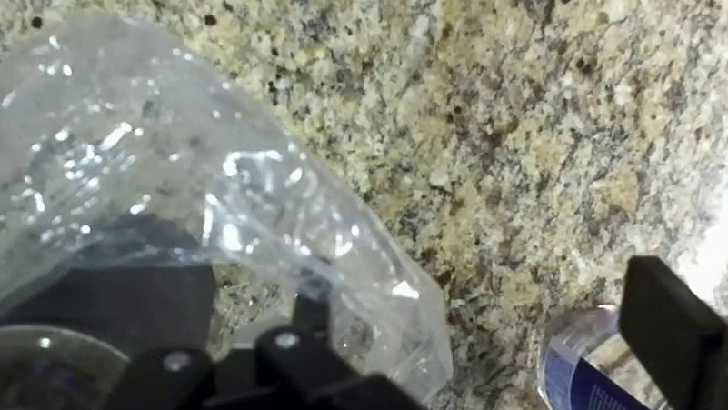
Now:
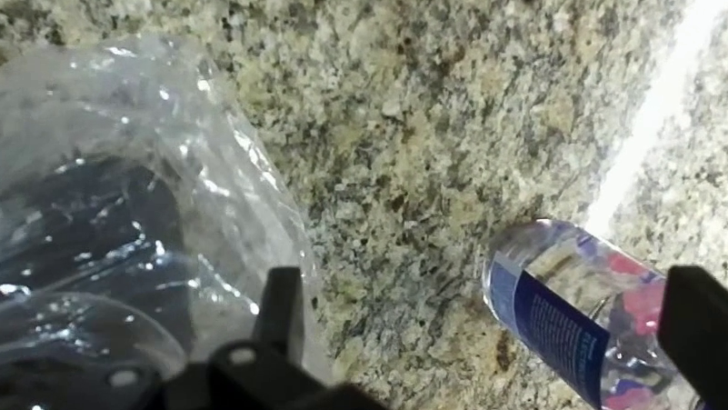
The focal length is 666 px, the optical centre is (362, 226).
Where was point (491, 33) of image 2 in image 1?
[546, 104]
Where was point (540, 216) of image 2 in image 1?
[602, 302]
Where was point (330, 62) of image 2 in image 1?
[376, 128]
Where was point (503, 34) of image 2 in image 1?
[559, 105]
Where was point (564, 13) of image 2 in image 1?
[626, 85]
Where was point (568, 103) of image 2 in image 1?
[632, 180]
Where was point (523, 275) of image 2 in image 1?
[581, 363]
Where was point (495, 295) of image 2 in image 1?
[550, 385]
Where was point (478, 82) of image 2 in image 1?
[533, 154]
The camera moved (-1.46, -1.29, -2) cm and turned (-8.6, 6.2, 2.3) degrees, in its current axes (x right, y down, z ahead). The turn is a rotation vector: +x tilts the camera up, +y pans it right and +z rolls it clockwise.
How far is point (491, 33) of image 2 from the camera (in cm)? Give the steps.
Same point in image 1: (546, 104)
Lens distortion: small
Without the rotation = (546, 104) rotated by (8.6, -6.2, -2.3) degrees = (469, -5)
Shift in y = -5 − 33 = -38 px
Pixels from centre = -5 − 226 = -231 px
Depth = (focal length × move down − pixels from centre × move ahead) ÷ shift = (666 × (-1.29) − (-231) × (-2)) ÷ (-38) = (-859.14 − 462) ÷ (-38) = -1321.14 ÷ (-38) = 34.8 cm
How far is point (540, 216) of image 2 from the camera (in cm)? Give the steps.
Same point in image 1: (602, 302)
Lens distortion: small
Without the rotation = (602, 302) rotated by (8.6, -6.2, -2.3) degrees = (523, 193)
Shift in y = 193 − 216 = -23 px
Pixels from centre = 193 − 226 = -33 px
Depth = (focal length × move down − pixels from centre × move ahead) ÷ shift = (666 × (-1.29) − (-33) × (-2)) ÷ (-23) = (-859.14 − 66) ÷ (-23) = -925.14 ÷ (-23) = 40.2 cm
